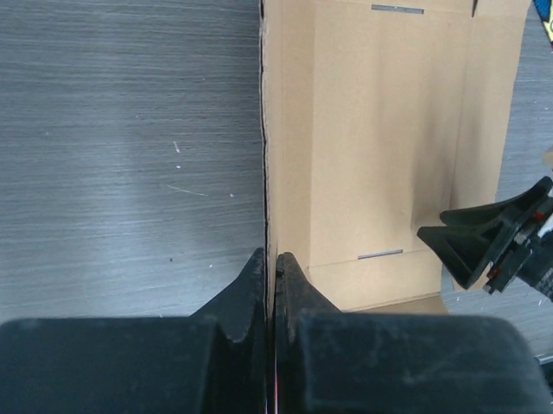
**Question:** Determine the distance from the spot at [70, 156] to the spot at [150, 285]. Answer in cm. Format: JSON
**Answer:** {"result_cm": 13.5}

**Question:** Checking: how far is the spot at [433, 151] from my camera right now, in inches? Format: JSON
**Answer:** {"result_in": 16.0}

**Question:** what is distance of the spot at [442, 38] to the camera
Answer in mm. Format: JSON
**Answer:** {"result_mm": 374}

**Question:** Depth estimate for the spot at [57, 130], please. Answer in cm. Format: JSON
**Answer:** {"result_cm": 29.8}

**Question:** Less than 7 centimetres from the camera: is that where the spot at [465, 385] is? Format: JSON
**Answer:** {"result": true}

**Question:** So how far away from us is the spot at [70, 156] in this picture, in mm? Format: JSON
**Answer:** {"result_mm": 306}

